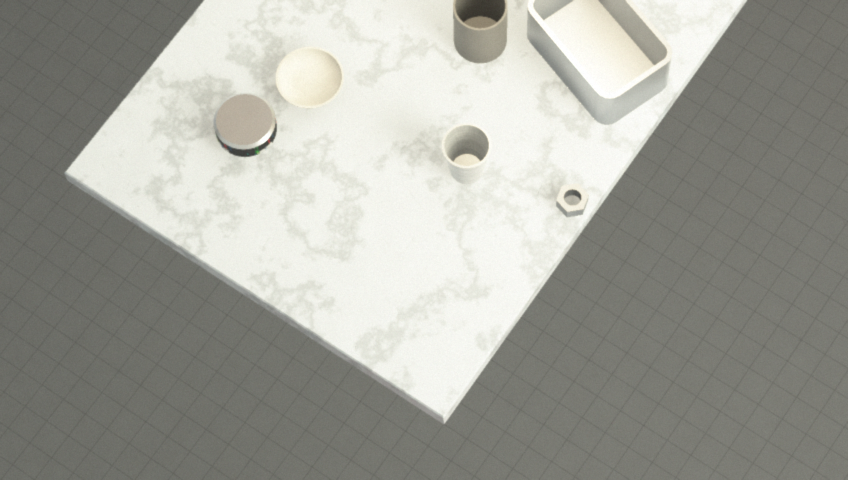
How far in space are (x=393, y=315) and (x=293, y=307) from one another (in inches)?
5.28

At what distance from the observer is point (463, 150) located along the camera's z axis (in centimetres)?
323.4

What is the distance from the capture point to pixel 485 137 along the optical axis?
318.0 cm

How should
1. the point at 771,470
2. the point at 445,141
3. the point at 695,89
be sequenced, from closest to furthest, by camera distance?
1. the point at 445,141
2. the point at 771,470
3. the point at 695,89

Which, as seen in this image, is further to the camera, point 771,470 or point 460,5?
point 771,470

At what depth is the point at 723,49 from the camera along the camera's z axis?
4.292 metres

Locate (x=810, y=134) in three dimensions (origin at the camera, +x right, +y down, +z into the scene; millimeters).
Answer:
(688, -188, 4224)

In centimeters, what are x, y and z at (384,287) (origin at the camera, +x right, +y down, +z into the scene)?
(-5.3, 6.4, 317.5)

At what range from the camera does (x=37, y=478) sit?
4.011 metres

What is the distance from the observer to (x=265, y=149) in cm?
324.8

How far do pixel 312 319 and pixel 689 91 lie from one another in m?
1.321

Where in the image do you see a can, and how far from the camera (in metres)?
(245, 124), 3.233 metres

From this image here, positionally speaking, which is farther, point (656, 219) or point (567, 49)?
point (656, 219)

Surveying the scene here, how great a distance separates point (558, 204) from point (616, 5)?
29.9cm

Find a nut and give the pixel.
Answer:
(575, 192)

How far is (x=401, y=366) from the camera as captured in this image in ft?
10.273

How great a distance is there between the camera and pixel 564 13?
3.323 meters

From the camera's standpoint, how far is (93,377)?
407.8cm

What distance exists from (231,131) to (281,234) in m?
0.158
